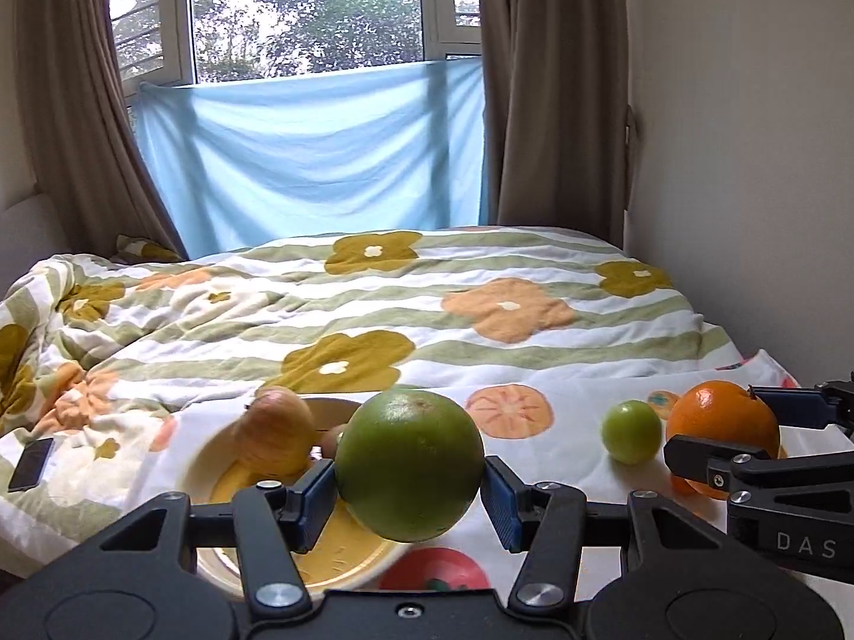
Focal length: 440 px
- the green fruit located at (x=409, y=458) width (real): 4.5 cm
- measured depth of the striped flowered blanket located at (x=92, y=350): 86.3 cm
